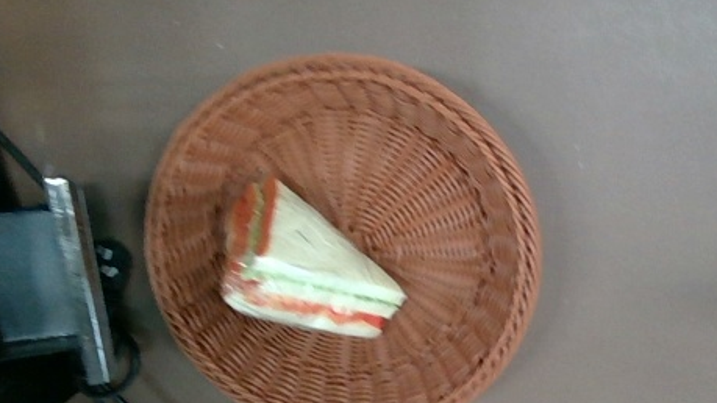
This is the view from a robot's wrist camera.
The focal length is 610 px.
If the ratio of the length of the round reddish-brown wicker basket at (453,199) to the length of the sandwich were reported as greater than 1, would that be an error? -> no
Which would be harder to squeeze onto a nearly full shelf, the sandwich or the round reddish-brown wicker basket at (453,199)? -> the round reddish-brown wicker basket
